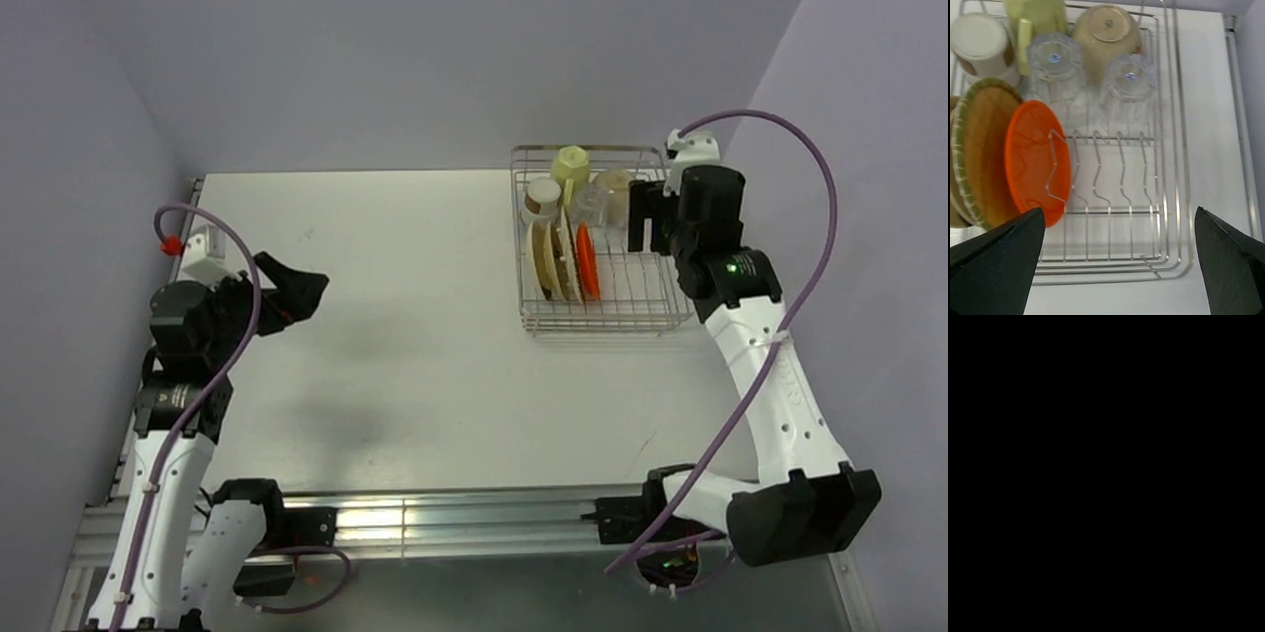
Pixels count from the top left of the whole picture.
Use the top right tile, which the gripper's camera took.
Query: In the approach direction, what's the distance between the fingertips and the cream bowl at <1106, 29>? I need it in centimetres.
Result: about 32.6 centimetres
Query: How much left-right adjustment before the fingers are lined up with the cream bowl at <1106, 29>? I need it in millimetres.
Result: left 27 millimetres
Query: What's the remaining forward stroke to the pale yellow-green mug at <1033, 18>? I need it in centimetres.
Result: about 29.6 centimetres
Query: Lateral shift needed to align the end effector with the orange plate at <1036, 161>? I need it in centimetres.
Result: left 10.5 centimetres
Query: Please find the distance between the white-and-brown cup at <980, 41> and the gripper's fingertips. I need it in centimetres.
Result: about 31.2 centimetres
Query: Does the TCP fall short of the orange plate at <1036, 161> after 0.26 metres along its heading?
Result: nope
